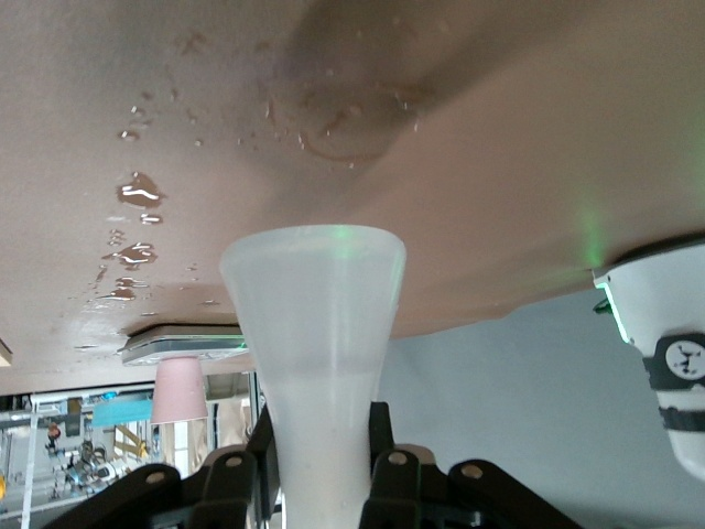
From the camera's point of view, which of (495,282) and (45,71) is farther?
(495,282)

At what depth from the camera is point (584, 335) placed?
1.316m

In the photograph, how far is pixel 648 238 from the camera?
43.0 centimetres

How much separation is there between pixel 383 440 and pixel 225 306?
405mm

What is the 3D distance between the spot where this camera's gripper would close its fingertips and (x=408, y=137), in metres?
0.126

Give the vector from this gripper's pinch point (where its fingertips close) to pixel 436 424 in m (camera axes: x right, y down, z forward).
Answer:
(0.361, 0.620, 1.659)

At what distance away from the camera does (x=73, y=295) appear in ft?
1.250

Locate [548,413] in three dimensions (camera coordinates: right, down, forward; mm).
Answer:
(646, 494, 1418)

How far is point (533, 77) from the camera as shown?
0.161m

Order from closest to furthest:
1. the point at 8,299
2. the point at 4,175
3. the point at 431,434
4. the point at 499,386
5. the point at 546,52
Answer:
1. the point at 546,52
2. the point at 4,175
3. the point at 8,299
4. the point at 499,386
5. the point at 431,434

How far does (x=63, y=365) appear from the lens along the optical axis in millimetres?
881

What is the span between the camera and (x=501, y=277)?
20.92 inches

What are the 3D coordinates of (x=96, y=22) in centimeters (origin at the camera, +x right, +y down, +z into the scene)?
(-7.1, -6.7, 11.7)

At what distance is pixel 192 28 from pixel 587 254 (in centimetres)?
45.9

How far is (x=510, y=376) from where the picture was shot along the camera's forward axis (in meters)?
1.537

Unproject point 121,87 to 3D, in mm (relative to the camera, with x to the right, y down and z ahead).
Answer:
(-78, -60, 141)

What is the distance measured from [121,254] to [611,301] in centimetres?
52.5

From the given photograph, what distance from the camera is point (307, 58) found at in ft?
0.455

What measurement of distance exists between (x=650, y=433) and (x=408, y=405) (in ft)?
3.291

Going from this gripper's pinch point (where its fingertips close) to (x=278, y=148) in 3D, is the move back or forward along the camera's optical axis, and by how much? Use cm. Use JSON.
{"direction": "forward", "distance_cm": 2.4}

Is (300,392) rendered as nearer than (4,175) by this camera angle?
Yes

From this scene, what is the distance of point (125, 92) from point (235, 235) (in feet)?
0.474

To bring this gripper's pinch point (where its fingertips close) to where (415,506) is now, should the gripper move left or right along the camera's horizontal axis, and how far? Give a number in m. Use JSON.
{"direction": "right", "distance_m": 0.024}

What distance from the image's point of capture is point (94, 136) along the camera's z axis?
0.539ft

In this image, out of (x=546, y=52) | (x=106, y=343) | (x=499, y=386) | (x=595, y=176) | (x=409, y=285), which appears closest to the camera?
(x=546, y=52)

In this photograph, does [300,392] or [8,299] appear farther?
[8,299]

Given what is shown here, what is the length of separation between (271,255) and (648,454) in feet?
4.731
